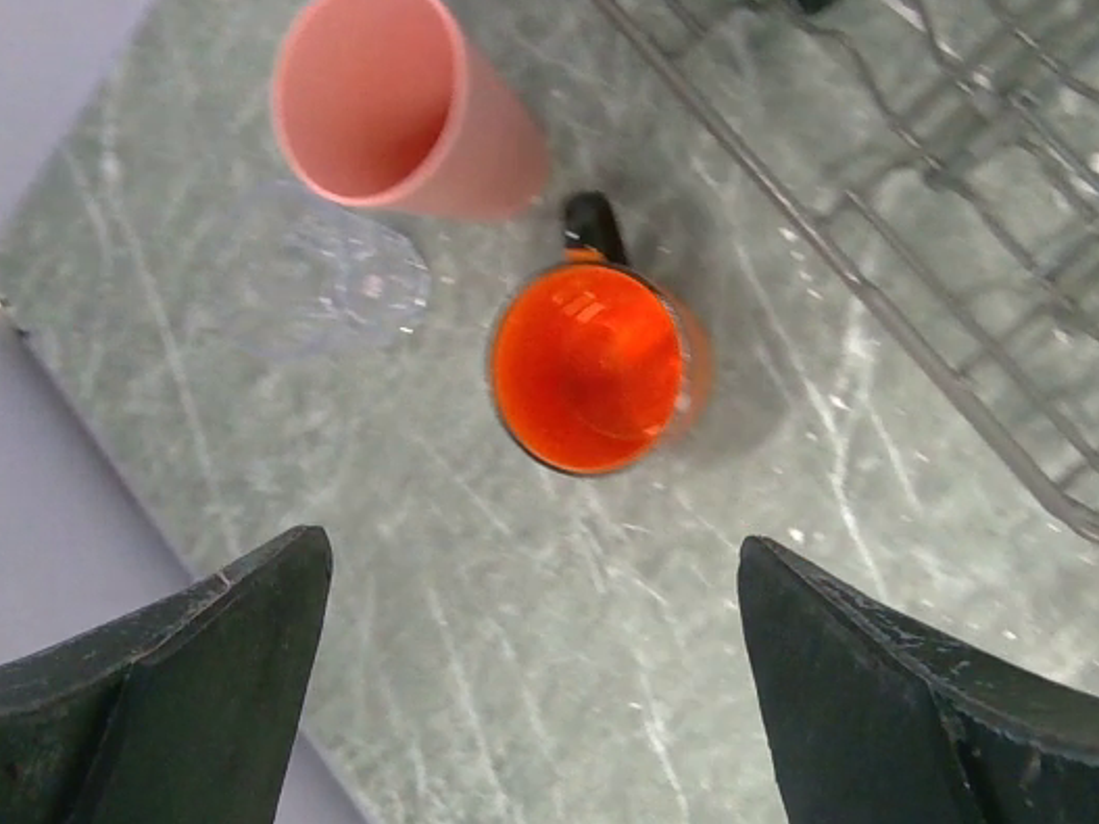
> Suppose something hits the pink tumbler on the side next to the orange mug. Does the pink tumbler move left or right in the image?
left
> Wedging a spacer between the pink tumbler and the orange mug, should it be placed just left or right of the pink tumbler in the image?
right
